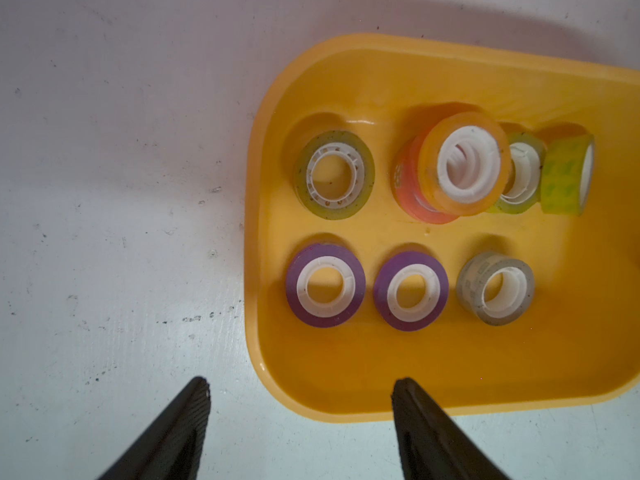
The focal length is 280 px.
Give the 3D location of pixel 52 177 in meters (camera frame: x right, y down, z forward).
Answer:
(-0.156, -0.034, 0.147)

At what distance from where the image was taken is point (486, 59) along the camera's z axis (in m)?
0.125

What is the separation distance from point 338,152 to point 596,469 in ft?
1.229

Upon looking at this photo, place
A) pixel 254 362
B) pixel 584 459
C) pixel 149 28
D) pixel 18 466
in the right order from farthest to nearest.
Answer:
pixel 584 459 > pixel 18 466 > pixel 149 28 > pixel 254 362

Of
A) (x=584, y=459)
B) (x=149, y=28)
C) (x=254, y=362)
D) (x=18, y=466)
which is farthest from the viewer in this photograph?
(x=584, y=459)

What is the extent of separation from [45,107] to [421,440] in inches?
8.91

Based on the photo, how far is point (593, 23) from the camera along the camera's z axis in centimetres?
20.2

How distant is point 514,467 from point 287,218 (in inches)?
11.57

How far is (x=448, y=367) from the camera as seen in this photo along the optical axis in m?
0.182

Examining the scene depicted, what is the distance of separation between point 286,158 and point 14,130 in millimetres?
153

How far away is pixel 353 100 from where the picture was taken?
164mm

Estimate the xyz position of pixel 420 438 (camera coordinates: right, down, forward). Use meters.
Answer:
(0.027, 0.051, 0.078)

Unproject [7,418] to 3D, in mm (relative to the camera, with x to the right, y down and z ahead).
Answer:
(-205, 110, 164)

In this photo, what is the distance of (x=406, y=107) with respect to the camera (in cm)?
17.4

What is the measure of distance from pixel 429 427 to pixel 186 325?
15.8 cm

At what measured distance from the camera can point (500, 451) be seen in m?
0.256

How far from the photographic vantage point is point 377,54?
4.72 inches

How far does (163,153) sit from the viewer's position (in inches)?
6.22

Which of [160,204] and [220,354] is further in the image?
[220,354]

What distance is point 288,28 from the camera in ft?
0.529

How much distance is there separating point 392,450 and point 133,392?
0.204m

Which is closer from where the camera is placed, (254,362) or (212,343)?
(254,362)
